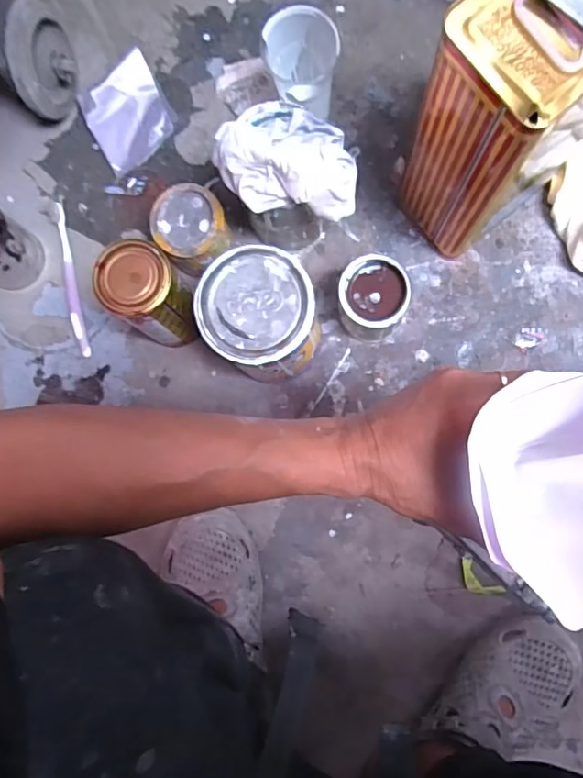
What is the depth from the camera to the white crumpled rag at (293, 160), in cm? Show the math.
Opposite edges: (212, 160), (355, 160)
Actual span parallel to the image plane ≈ 13.0 cm
Apparent span = 355 - 212 = 143 px
Focal length ≈ 530 px
Distance = focal length × actual span / apparent span = 530 × 13.0 / 143 = 48.2 cm
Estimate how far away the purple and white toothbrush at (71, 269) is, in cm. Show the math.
Opposite edges: (54, 201), (84, 357)
Actual span parallel to the image plane ≈ 18.2 cm
Apparent span = √((84 - 54)² + (357 - 201)²) = 159 px
Distance = focal length × actual span / apparent span = 530 × 18.2 / 159 = 60.7 cm
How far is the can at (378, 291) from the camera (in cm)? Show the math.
Opposite edges: (374, 253), (374, 340)
Actual span parallel to the image plane ≈ 9.2 cm
Apparent span = 340 - 253 = 87 px
Distance = focal length × actual span / apparent span = 530 × 9.2 / 87 = 56.0 cm
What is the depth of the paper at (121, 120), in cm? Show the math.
Opposite edges: (107, 76), (153, 155)
Actual span parallel to the image plane ≈ 10.4 cm
Apparent span = √((153 - 107)² + (155 - 76)²) = 91 px
Distance = focal length × actual span / apparent span = 530 × 10.4 / 91 = 60.6 cm
